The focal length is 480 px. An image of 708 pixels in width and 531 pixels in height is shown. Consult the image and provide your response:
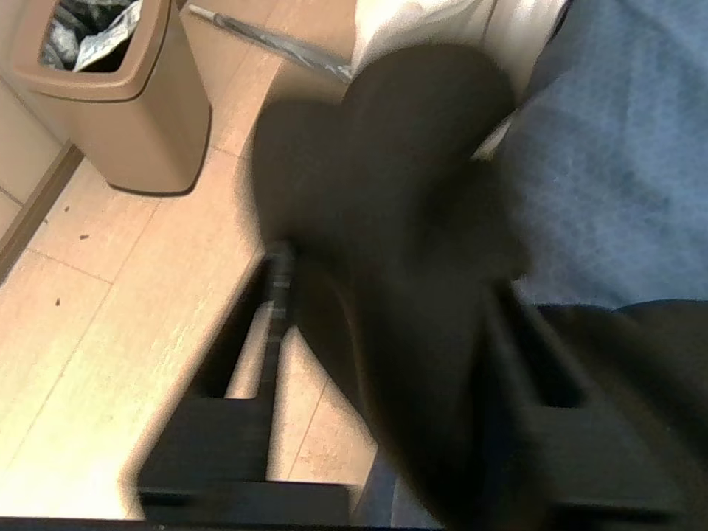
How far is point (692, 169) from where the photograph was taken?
0.757 feet

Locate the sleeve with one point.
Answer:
(391, 184)

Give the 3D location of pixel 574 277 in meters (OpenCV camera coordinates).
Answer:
(0.104, 0.006, 0.232)

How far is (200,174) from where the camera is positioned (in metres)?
0.91

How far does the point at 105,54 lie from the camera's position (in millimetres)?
695

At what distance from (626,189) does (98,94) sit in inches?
26.06

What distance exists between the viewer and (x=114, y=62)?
0.70m

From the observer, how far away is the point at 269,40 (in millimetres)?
1023

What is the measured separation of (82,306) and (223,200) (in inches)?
12.23

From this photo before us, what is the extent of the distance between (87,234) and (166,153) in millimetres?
231

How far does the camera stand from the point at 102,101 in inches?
26.00

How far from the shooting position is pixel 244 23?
103.7cm

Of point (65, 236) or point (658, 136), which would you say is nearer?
point (658, 136)

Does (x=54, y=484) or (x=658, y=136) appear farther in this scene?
(x=54, y=484)

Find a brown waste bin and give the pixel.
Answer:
(119,104)

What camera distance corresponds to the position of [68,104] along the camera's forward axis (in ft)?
2.20

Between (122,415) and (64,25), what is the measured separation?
61.0 cm

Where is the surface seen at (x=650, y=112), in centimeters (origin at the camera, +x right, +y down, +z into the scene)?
(14.7, -7.6, 24.4)
